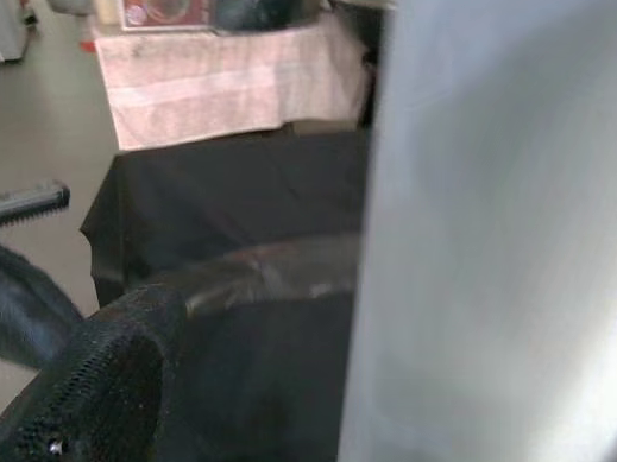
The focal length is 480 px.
Q: Find the distance between the point at column 282, row 448 and the point at column 586, row 182. Use mm. Digits only.
A: 249
Q: How far into the scene is the point at column 148, row 317, counting from the camera (mm)? Digits only.
A: 79
Q: Looking at this photo, is the point at column 115, row 368 or the point at column 614, row 21 farther from where the picture was taken?
A: point at column 115, row 368
Q: How far does the point at column 564, row 145 lie from the point of view of this shot (mm)? Digits only.
A: 49
